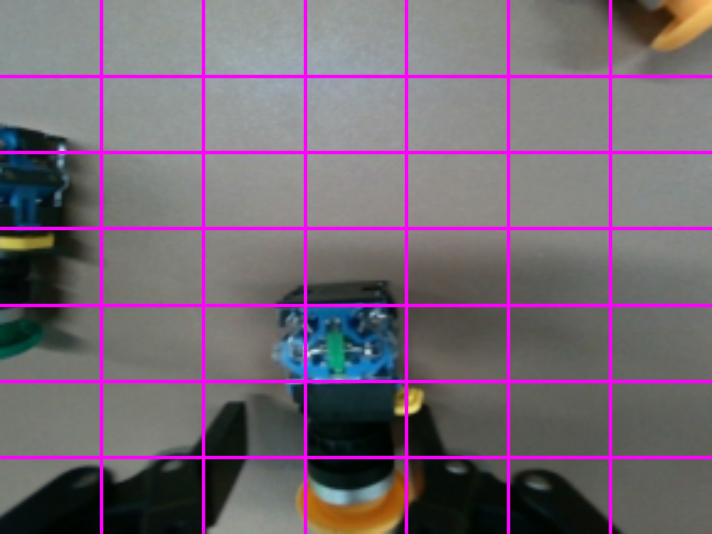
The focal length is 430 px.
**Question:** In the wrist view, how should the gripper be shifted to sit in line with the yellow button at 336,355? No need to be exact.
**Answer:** Approximately 0.00 meters to the right and 0.04 meters up.

